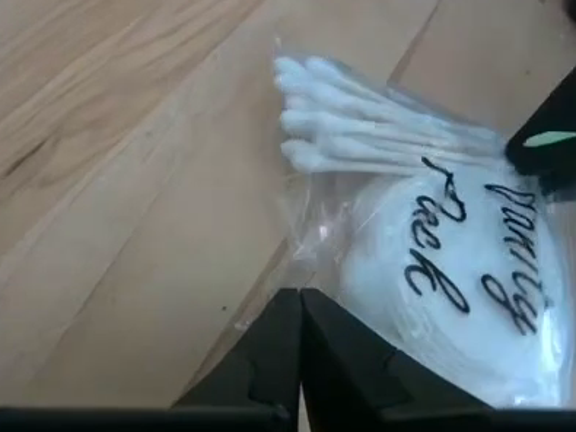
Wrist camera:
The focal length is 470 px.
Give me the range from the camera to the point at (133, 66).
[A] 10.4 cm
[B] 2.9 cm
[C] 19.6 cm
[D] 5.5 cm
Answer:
A
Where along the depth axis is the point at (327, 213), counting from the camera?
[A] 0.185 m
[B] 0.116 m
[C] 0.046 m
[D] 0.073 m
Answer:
B
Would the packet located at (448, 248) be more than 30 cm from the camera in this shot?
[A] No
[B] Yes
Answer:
A
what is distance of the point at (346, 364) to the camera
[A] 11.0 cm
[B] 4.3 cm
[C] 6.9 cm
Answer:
C
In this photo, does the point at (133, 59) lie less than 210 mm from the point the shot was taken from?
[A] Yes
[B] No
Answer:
A
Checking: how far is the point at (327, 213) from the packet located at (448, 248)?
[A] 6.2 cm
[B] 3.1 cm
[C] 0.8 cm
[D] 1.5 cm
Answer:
B
